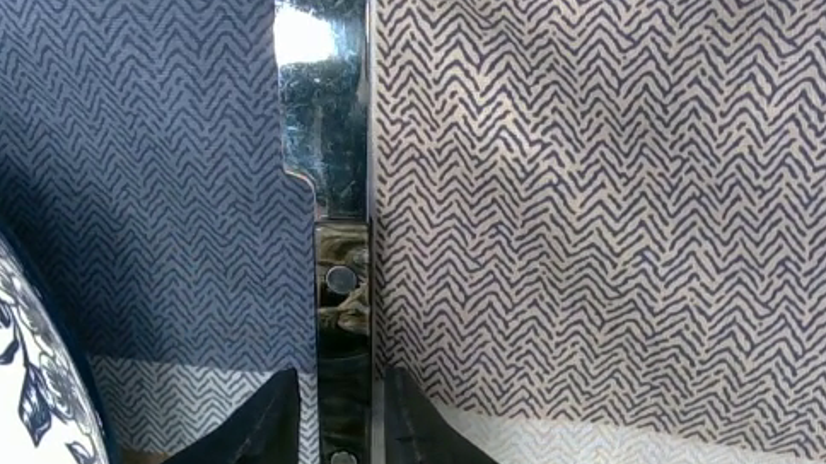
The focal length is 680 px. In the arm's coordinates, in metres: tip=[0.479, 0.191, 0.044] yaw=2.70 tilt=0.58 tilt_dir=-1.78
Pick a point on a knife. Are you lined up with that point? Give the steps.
Knife: pixel (325, 52)
Spot straight below the gripper: (341, 380)
Error right in the picture ≈ 0.000 m
Error up in the picture ≈ 0.068 m
Picture right, in the arm's axes = (cos(yaw), sin(yaw)) = (cos(2.70), sin(2.70)) = (-0.904, 0.427)
Picture up, in the arm's axes = (-sin(yaw), cos(yaw)) = (-0.427, -0.904)
Move = error right · picture right + error up · picture up = 0.000 · (-0.904, 0.427) + 0.068 · (-0.427, -0.904) = (-0.029, -0.061) m
Target = tip + move = (0.479, 0.191) + (-0.029, -0.061) = (0.450, 0.130) m
Length of the move = √((-0.029)² + (-0.061)²) = 0.068 m
Lined up (within 0.02 m)? 0.068 ≥ 0.02, so no
